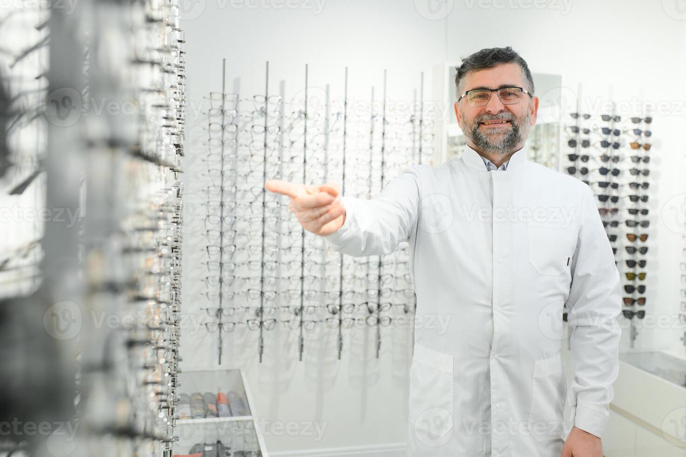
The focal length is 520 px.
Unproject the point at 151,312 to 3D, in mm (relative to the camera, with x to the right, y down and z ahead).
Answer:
(-230, 100, 624)

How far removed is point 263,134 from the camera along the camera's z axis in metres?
3.58

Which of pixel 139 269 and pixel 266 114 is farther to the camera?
pixel 266 114

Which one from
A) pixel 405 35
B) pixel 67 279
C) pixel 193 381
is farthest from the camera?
pixel 405 35

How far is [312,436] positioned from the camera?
3.77 meters

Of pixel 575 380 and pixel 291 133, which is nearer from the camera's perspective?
pixel 575 380

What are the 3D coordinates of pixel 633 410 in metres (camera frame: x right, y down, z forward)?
(1.94, 1.21, 3.46)

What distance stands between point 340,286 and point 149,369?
3.13 m

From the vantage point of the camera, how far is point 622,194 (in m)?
4.15

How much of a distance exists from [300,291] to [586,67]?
2.87 m

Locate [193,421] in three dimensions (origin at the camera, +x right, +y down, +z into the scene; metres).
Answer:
(-0.71, 0.91, 2.46)

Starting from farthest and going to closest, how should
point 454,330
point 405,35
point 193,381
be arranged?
point 405,35 > point 193,381 > point 454,330

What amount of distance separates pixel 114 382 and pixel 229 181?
127 inches

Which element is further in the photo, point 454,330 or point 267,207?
point 267,207

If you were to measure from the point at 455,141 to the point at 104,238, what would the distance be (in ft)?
12.1

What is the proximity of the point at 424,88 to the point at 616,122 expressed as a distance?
1.59 metres

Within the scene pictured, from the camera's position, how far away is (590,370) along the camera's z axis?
1891 mm

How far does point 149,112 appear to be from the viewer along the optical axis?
1.75 feet

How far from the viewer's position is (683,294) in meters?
3.88

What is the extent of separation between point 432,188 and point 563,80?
9.06ft

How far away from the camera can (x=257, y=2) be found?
3559mm

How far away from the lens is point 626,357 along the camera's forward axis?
12.6ft

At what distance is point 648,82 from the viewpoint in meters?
4.25
